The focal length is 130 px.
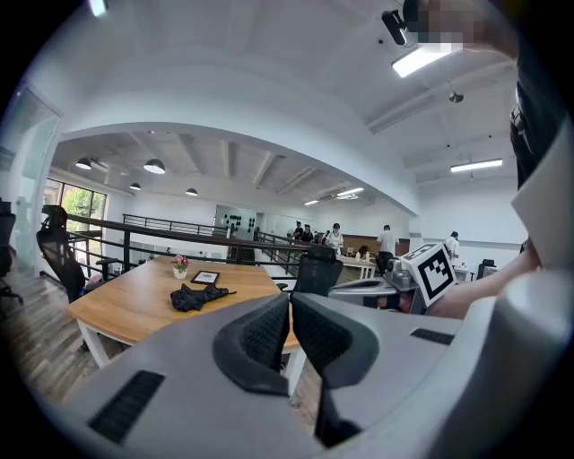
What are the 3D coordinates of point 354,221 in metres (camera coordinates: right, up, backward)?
(2.761, 0.258, -5.286)

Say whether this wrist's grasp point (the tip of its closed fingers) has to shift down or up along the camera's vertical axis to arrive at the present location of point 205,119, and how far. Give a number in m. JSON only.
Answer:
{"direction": "up", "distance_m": 1.263}

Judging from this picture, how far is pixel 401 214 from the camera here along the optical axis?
3745mm

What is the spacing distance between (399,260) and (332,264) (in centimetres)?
132.7

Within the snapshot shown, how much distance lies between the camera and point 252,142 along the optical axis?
1.45 metres

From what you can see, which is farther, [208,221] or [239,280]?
[208,221]

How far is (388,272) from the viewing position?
0.676ft

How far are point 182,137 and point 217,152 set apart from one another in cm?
129.6

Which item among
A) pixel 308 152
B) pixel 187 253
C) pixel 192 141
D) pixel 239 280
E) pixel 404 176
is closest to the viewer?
pixel 239 280

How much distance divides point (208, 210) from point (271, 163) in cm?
343.6

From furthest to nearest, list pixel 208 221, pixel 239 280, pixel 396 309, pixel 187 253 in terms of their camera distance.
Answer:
1. pixel 208 221
2. pixel 187 253
3. pixel 239 280
4. pixel 396 309

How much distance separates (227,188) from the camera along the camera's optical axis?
17.929ft

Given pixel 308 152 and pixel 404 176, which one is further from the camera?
pixel 404 176

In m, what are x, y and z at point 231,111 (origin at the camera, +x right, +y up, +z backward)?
(-0.665, 1.380, -1.238)

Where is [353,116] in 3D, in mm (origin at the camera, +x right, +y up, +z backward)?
(1266, 2149, -2025)

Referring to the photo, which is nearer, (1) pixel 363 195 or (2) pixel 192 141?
(2) pixel 192 141

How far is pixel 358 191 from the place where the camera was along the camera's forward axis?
434.8 centimetres

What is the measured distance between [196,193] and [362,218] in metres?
6.86

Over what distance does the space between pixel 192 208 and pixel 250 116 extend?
17.648ft

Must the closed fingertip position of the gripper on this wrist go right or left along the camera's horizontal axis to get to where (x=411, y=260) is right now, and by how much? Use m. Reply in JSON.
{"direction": "right", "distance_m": 0.190}

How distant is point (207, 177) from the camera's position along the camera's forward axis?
512.8cm

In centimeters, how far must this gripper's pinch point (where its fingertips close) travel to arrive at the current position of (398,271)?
19.1

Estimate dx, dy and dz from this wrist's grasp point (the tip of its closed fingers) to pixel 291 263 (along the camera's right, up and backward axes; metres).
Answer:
(0.038, -0.373, -1.502)

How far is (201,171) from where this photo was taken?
479.4cm

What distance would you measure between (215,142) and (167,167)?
2693 mm

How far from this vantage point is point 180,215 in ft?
16.31

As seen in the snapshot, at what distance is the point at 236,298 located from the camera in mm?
638
